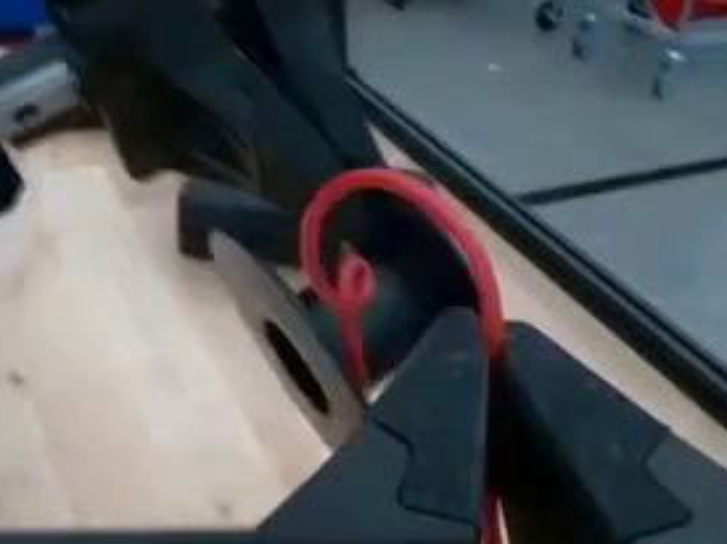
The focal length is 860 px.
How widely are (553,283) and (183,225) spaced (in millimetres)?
237

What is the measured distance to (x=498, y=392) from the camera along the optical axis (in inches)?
3.52

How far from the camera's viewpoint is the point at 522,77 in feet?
9.742

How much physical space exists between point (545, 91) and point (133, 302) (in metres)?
2.597

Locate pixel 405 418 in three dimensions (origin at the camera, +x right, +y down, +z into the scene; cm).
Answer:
(0.4, 1.3, 7.7)

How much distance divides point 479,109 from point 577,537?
8.907 ft

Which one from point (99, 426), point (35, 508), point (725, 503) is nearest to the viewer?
point (725, 503)

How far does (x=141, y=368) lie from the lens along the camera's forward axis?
45.2cm

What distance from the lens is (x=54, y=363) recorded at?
1.475 ft

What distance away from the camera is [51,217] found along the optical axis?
1.840ft

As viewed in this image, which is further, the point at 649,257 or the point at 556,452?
the point at 649,257

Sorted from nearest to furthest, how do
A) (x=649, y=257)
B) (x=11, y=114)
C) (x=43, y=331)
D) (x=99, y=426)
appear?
(x=11, y=114) → (x=99, y=426) → (x=43, y=331) → (x=649, y=257)

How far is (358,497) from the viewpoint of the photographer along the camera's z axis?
0.207 ft

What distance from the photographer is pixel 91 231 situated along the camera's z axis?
0.551 metres

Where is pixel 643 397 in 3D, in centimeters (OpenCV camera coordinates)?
(15.4, 6.8, 46.8)

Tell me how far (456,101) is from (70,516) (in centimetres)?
250.0

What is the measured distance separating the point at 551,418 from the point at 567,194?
2279 mm

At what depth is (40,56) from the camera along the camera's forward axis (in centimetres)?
21.0

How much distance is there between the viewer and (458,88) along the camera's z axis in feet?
9.308

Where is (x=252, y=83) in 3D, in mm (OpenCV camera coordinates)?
(-25, -43, 193)

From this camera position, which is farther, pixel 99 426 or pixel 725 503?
pixel 99 426

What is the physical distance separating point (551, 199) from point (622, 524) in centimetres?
226.0
